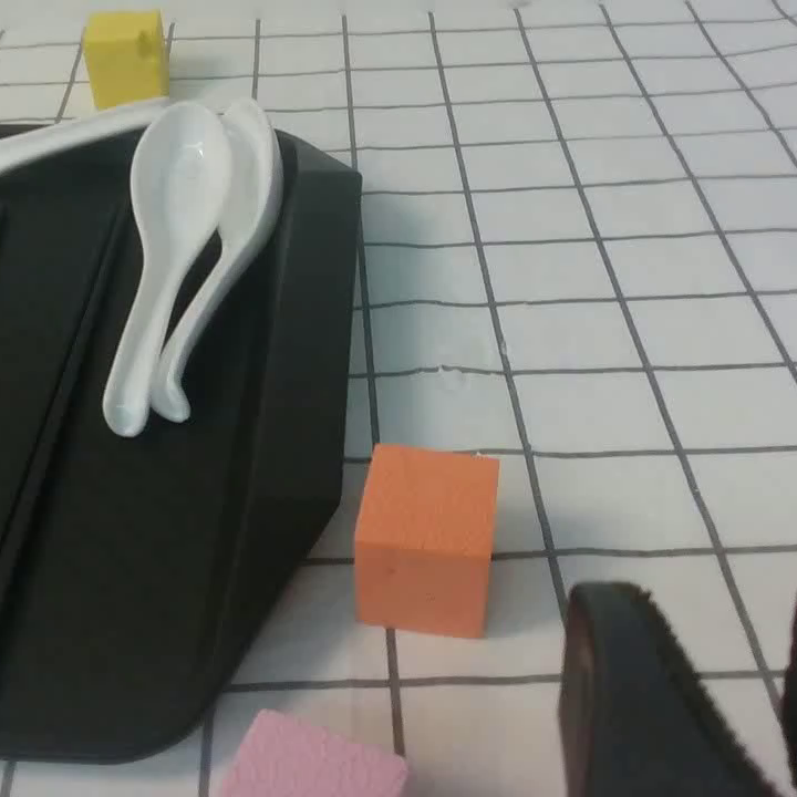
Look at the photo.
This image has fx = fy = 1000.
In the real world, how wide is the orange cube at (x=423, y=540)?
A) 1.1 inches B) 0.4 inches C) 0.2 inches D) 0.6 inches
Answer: A) 1.1 inches
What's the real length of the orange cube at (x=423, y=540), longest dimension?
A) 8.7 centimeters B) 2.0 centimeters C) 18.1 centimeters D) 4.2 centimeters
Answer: D) 4.2 centimeters
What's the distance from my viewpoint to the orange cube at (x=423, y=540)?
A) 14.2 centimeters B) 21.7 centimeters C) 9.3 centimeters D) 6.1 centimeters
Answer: B) 21.7 centimeters
